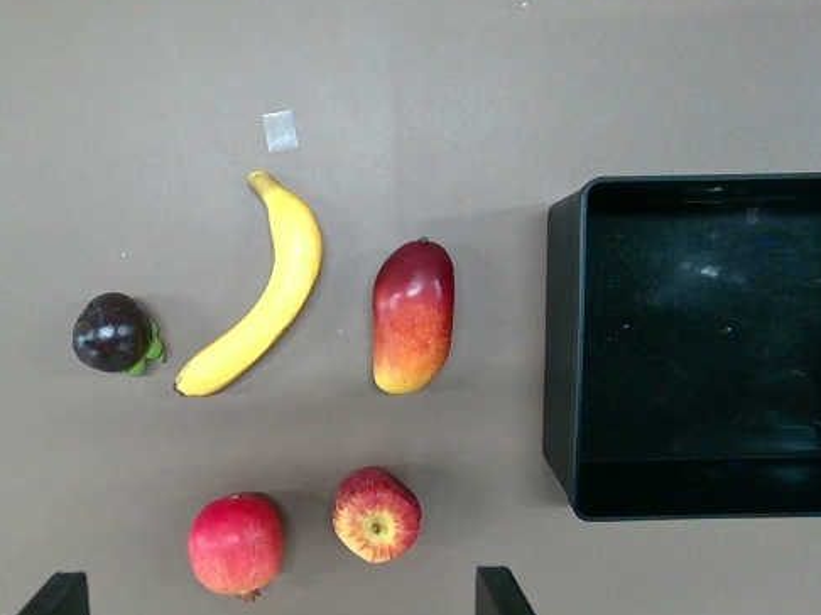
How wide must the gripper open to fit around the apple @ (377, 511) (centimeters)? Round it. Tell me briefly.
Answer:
To grasp the apple @ (377, 511), the gripper must open about 7 centimeters.
